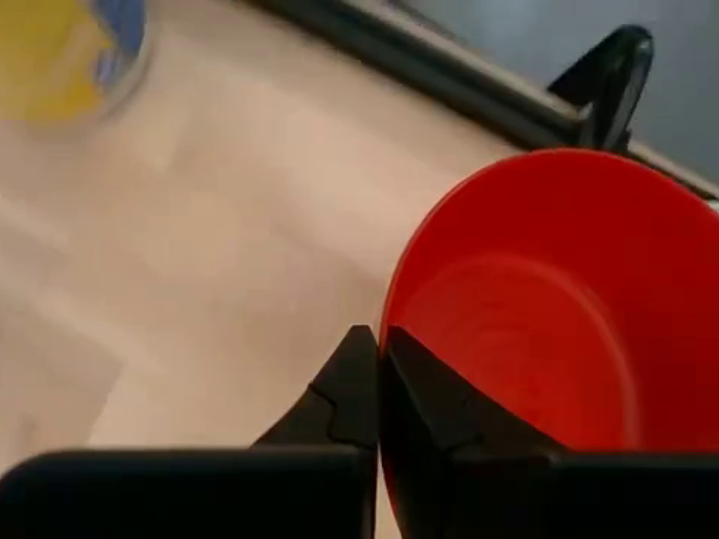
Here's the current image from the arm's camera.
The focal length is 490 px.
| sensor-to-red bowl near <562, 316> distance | 15.2 centimeters. |
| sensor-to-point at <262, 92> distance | 25.4 centimeters. |
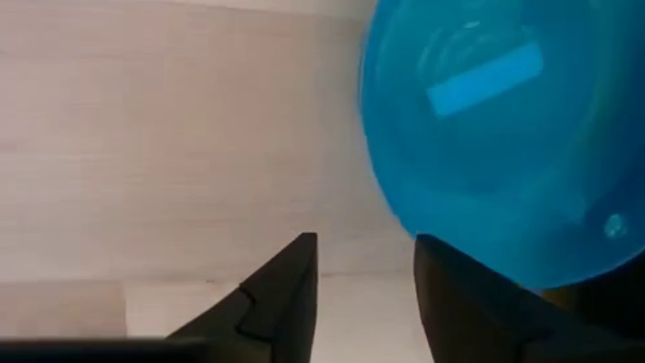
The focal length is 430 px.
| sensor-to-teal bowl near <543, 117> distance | 15.1 centimeters. |
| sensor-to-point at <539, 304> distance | 6.9 centimeters. |
